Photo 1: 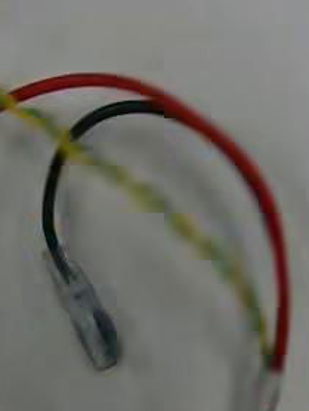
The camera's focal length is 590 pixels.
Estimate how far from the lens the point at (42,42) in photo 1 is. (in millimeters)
98 mm

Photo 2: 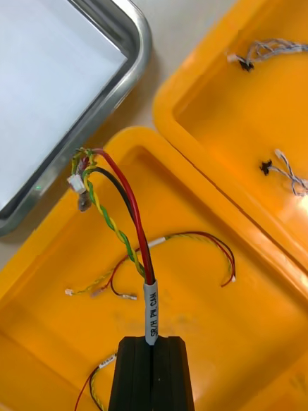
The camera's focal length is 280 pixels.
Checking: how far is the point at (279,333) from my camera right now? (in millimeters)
322 mm

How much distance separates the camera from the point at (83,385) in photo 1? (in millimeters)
105 mm

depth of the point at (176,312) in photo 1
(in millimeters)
103 mm

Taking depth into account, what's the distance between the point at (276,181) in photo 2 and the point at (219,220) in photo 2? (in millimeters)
95 mm

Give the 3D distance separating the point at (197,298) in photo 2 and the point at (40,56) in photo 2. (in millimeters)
297 mm

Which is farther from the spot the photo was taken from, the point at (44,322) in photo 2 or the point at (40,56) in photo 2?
the point at (44,322) in photo 2

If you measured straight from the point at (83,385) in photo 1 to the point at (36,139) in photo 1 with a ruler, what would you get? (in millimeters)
44 mm

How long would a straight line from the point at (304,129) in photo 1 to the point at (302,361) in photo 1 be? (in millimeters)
41 mm

